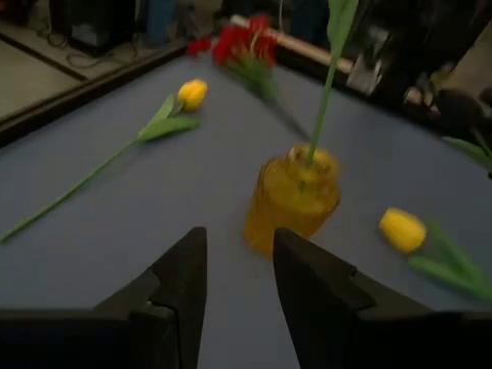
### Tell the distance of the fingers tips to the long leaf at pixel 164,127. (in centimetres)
That's about 33.2 cm.

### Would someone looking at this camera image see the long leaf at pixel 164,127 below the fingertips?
No.

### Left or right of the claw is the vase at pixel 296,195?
The vase at pixel 296,195? right.

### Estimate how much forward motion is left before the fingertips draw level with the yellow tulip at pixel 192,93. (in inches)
15.2 in along the approach axis.

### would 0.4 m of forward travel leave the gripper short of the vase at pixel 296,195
No

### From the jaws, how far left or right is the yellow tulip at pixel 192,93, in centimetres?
4.1 cm to the left, roughly.

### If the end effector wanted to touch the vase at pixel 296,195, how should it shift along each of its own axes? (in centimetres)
It's 5.9 cm to the right, 4.5 cm down and 16.3 cm forward in the gripper's frame.

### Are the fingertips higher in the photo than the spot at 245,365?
Yes.

